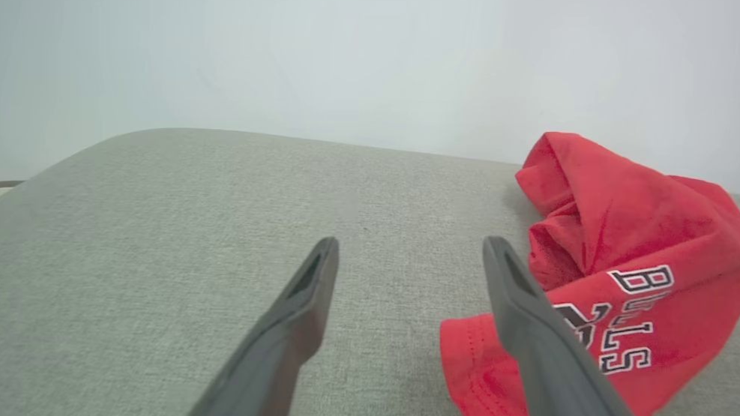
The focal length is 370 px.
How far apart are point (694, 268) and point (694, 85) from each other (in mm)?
584

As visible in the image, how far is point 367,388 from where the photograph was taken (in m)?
0.170

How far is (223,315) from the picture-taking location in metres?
0.201

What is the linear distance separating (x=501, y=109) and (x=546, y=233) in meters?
0.377

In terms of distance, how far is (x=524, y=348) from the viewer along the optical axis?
0.238 ft

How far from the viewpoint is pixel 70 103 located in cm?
59.7

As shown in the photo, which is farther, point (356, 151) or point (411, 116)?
point (411, 116)

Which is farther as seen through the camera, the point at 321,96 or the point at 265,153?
the point at 321,96

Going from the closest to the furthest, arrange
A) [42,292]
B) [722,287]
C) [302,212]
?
[722,287], [42,292], [302,212]

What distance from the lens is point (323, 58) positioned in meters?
0.556

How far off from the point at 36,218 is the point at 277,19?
0.393 metres

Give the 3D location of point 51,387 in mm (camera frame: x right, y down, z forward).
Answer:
(-146, 81, 165)

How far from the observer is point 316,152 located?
395mm

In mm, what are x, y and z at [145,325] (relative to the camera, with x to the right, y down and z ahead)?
(-118, 62, 194)

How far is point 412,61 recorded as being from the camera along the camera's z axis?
0.552 meters

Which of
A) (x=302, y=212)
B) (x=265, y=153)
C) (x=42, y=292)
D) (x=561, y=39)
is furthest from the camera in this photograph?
(x=561, y=39)

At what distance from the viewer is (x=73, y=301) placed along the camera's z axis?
205 millimetres

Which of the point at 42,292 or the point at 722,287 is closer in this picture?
the point at 722,287

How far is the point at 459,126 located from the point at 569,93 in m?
0.180

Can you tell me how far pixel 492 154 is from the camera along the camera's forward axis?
0.606 meters

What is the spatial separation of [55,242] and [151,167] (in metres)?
0.114

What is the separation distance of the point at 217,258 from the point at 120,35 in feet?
1.613

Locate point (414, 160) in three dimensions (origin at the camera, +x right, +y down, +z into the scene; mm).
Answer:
(48, -52, 400)
